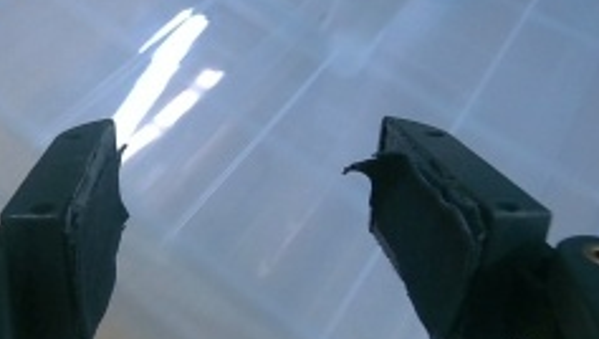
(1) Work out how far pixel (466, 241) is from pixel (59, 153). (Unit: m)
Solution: It's about 0.068 metres.
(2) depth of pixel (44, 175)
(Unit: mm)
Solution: It's about 84 millimetres away.
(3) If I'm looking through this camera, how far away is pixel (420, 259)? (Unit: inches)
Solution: 3.9 inches, roughly.
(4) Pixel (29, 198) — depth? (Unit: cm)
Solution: Roughly 7.7 centimetres.
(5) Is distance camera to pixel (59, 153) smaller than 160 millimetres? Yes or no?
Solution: Yes
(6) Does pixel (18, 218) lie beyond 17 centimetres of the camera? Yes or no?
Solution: No
